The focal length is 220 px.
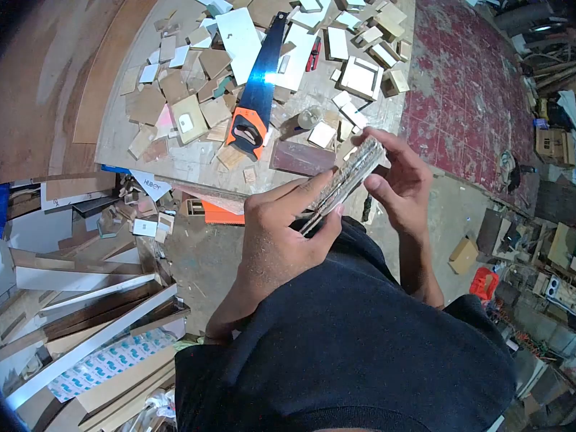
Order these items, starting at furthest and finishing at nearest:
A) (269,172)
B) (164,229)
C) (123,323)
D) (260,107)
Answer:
(164,229) > (123,323) > (269,172) > (260,107)

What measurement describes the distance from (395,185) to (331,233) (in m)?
0.123

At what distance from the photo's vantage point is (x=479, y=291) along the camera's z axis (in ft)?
5.585

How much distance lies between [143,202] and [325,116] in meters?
1.321

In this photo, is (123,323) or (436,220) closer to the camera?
(123,323)

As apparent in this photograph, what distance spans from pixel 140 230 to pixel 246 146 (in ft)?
3.849

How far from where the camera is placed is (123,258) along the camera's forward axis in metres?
1.246

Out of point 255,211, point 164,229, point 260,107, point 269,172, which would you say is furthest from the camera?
point 164,229

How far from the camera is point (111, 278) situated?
1.119 m

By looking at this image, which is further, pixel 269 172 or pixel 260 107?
pixel 269 172

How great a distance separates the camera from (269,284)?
0.739ft

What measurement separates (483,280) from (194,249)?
9.619 ft

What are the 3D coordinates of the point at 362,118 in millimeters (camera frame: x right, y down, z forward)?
(253, -338, 680)

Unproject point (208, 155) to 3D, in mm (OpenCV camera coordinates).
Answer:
(-259, -197, 672)

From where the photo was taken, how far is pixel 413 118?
4.194ft

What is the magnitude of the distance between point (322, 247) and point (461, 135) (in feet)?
6.352

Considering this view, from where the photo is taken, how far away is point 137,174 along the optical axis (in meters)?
1.164

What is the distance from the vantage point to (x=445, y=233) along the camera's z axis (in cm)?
162.7

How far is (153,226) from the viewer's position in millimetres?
1374

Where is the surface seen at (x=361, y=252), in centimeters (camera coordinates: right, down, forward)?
(13.4, 6.7, 38.9)

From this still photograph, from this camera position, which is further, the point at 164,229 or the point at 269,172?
the point at 164,229

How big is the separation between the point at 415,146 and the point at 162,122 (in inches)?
60.08

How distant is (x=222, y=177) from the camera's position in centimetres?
69.0
